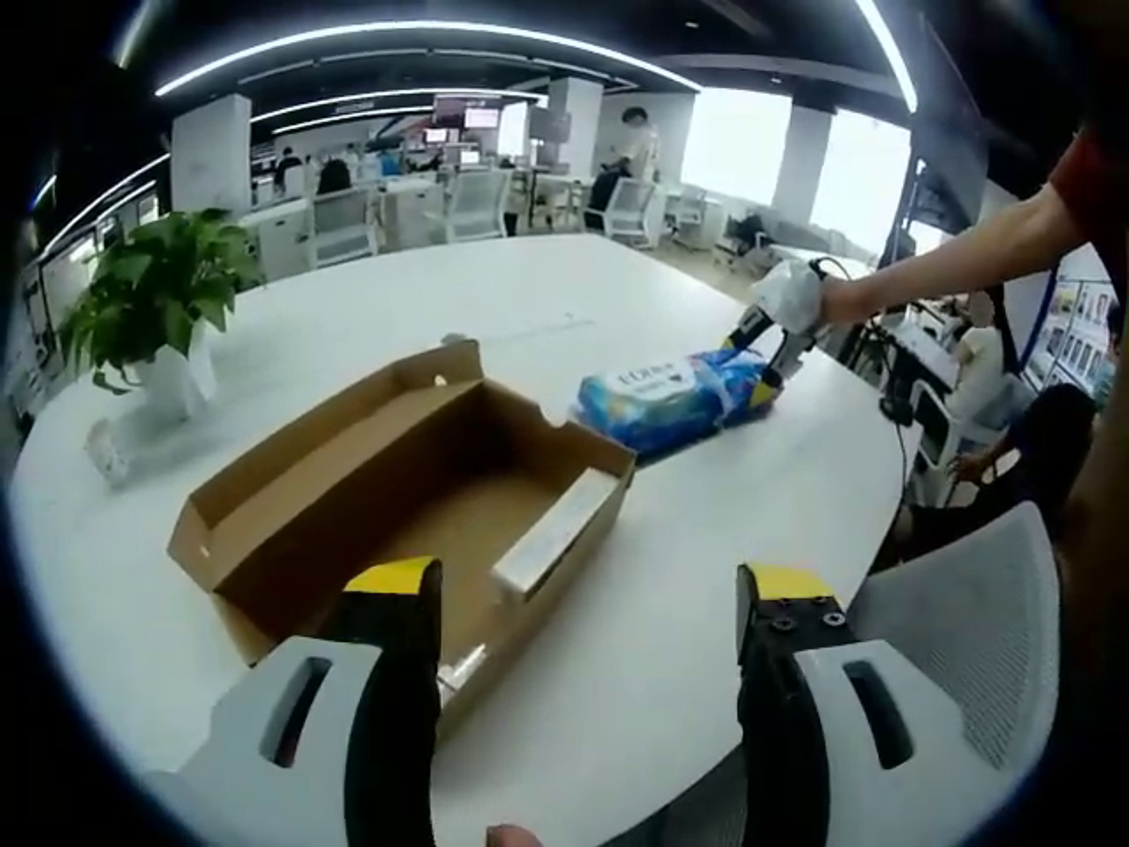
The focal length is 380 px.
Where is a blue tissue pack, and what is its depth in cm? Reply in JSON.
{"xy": [660, 406], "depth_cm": 36.9}
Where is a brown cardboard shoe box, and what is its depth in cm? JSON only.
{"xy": [426, 459], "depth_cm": 29.2}
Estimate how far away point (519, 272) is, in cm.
81.2
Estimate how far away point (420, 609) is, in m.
0.073
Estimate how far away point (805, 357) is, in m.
0.665
